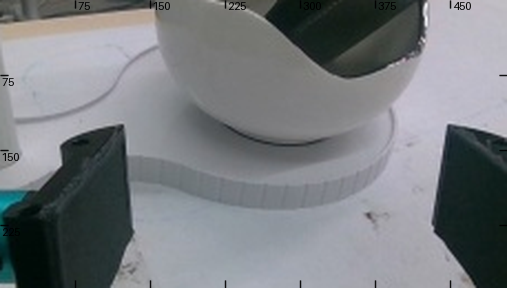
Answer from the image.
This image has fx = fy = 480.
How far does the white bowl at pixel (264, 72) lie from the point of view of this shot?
199 millimetres
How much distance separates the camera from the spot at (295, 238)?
219 millimetres
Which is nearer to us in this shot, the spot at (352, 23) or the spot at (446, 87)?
the spot at (352, 23)
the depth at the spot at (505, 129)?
324 millimetres
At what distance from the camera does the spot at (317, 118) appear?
216 millimetres
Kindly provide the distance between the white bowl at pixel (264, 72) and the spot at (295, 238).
76 millimetres
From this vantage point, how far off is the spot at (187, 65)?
218 millimetres
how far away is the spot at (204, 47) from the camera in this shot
204 millimetres
